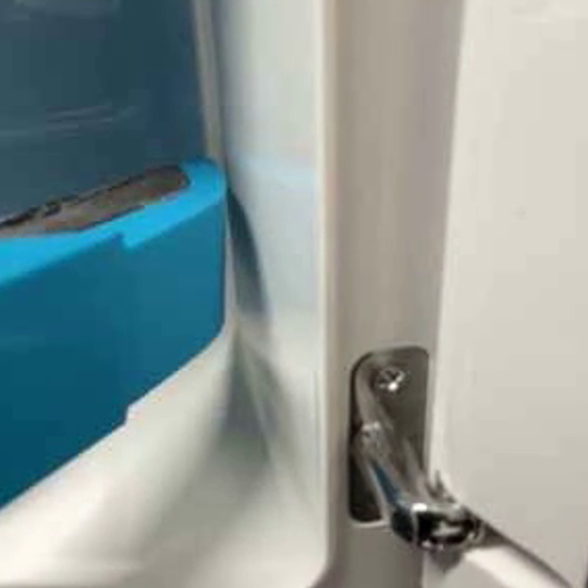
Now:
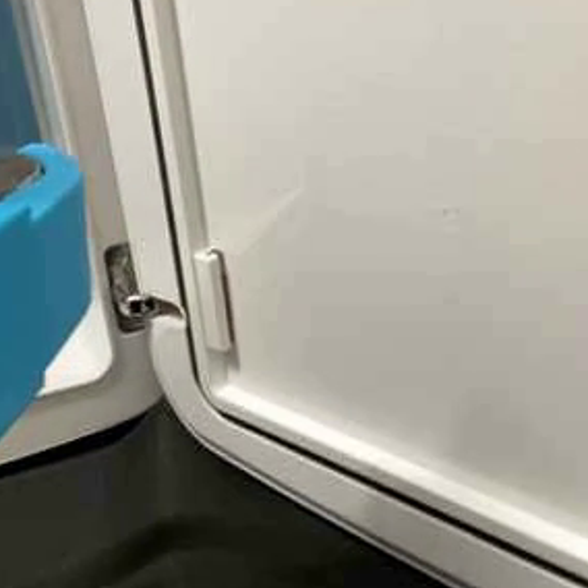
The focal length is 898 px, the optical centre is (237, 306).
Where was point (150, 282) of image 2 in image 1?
[478, 482]
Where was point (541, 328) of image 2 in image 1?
out of view
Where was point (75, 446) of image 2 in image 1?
out of view
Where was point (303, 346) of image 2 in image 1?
out of view
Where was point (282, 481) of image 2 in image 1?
out of view
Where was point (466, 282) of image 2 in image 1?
out of view
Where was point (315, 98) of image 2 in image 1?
out of view
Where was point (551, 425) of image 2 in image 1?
out of view
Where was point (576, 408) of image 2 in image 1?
out of view
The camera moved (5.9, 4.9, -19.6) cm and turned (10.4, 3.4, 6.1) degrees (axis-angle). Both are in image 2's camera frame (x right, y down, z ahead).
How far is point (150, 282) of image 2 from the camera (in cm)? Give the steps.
Same point in image 1: (478, 482)
Lens distortion: small
Without the rotation = (478, 482) rotated by (-10.4, -3.4, -6.1) degrees = (459, 630)
Parallax in y = 630 - 282 = 348 px
Pixels from centre = 630 - 306 = 324 px
Depth = (focal length * move down - pixels from centre * move ahead) / parallax = (898 * 4.9 - 324 * (-19.6)) / 348 = (4400.2 - (-6350.4)) / 348 = 10750.6 / 348 = 30.9 cm
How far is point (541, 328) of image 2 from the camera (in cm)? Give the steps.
Same point in image 1: out of view, so can't triangulate
Depth by eye: about 20.3 cm
